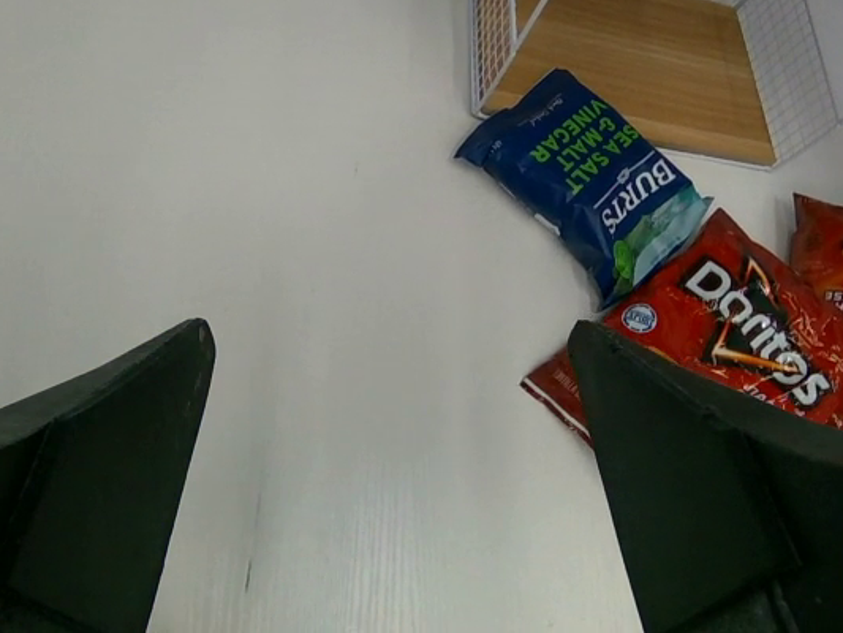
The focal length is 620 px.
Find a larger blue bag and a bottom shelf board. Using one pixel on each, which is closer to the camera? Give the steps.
Larger blue bag: at (568, 157), depth: about 45.8 cm
Bottom shelf board: at (663, 54), depth: about 58.4 cm
Depths: 45.8 < 58.4
Closer: larger blue bag
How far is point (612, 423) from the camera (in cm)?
12.5
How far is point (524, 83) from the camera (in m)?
0.523
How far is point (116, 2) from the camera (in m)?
0.468
